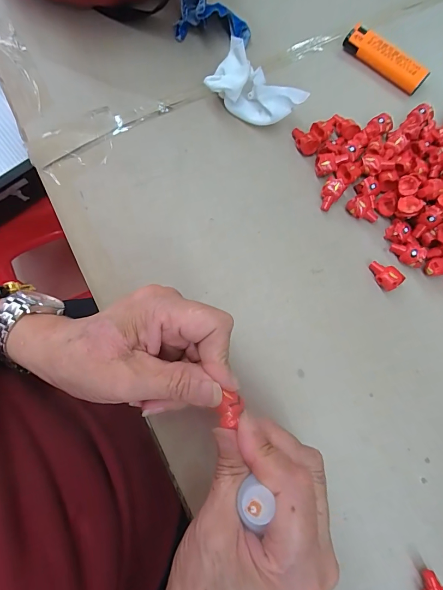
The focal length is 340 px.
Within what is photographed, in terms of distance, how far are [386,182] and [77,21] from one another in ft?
1.10

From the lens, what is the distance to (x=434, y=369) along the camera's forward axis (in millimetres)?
253

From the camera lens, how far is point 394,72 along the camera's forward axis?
1.013ft

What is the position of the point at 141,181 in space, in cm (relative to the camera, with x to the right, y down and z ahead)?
(-6.8, -9.7, 28.7)

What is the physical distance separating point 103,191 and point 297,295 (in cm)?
18.5

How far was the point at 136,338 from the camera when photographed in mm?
182

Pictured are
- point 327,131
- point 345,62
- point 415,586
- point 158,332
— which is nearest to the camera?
point 158,332

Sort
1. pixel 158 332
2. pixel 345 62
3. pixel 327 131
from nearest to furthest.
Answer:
pixel 158 332 → pixel 327 131 → pixel 345 62

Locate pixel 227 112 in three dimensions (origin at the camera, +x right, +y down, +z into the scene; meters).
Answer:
(0.006, -0.163, 0.304)

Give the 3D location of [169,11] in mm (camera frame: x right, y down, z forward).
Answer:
(-50, -270, 324)

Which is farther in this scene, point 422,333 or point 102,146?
point 102,146

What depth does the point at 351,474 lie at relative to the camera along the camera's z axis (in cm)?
23.3

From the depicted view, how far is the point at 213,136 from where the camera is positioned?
0.975ft

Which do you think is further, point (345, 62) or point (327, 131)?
point (345, 62)

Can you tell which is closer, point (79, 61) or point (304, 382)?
point (304, 382)

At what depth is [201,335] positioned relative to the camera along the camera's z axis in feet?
0.60

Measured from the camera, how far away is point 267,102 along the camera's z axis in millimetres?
278

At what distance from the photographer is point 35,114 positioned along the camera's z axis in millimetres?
308

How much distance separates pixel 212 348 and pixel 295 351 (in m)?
0.09

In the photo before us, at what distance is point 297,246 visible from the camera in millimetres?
276

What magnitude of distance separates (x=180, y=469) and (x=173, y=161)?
0.814 feet

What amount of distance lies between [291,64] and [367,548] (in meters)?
0.40

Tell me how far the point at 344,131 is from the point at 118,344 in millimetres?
259
